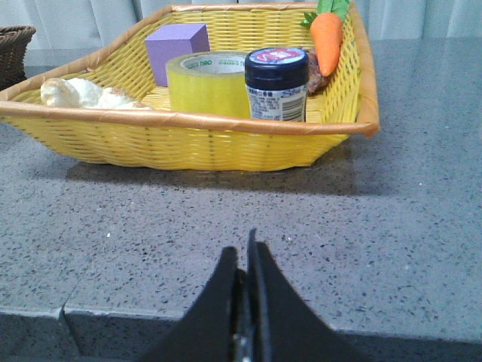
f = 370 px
**Which direction in the picture, right or left, would the purple block at (177, 49) travel if it were pushed directly toward the gripper?**
Right.

**Looking at a transparency of this image from the side where it reads correctly, is the toy carrot to the left or right?**
Right.

**Scanning the image right to left, which of the tape or the toy carrot would the arm reach last?**
The tape.

**A person stands across from the camera looking straight at it. To that person, is the purple block at (177, 49) on the right or left side of the dark-lidded jar?**
Right.

